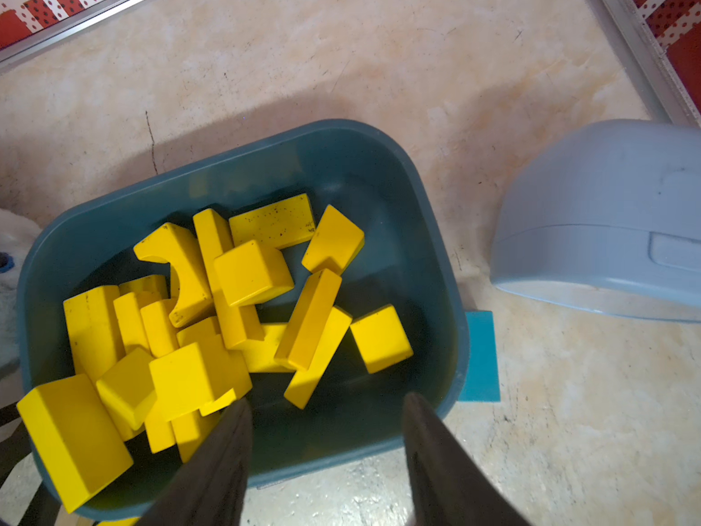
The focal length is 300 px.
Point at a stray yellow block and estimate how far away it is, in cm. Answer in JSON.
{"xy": [69, 425], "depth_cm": 16.2}
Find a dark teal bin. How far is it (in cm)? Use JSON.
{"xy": [334, 160], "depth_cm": 19.7}
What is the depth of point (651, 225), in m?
0.120
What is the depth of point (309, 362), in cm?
18.1
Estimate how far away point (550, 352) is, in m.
0.204
